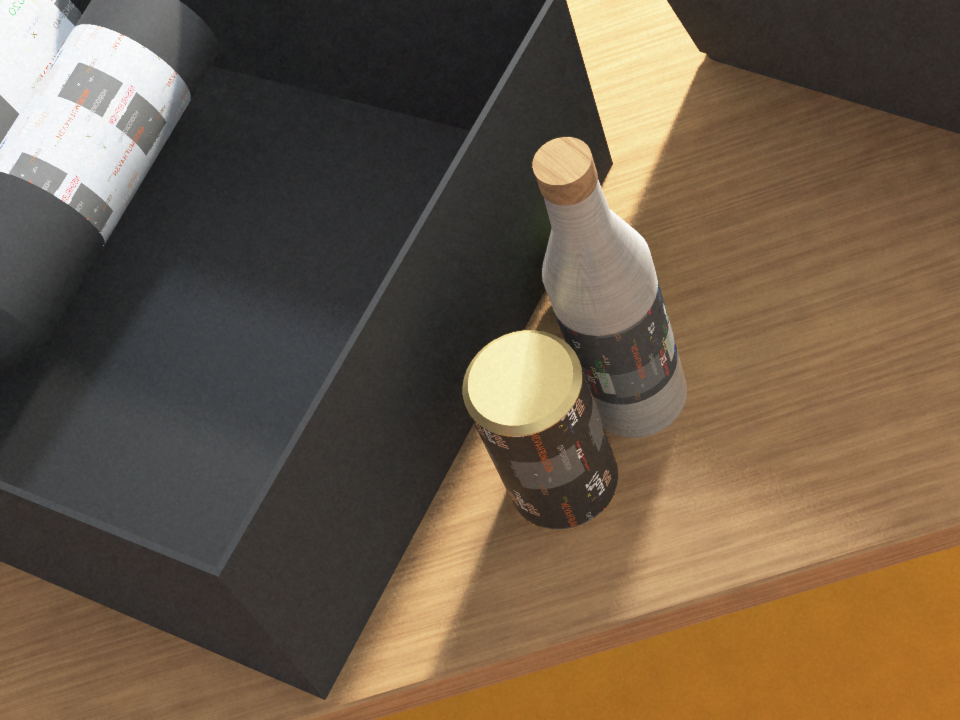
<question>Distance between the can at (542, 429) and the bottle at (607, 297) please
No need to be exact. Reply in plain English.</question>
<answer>They're about 3 inches apart.</answer>
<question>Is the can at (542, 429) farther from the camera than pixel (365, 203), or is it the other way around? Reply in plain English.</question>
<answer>I'd go with pixel (365, 203).</answer>
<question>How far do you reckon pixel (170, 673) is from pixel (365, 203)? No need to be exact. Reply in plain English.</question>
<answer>About 14 inches, straight-line.</answer>
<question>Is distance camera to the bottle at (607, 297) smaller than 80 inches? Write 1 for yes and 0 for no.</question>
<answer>1</answer>
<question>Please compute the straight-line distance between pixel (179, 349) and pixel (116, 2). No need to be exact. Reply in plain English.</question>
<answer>Looks like 9 inches.</answer>
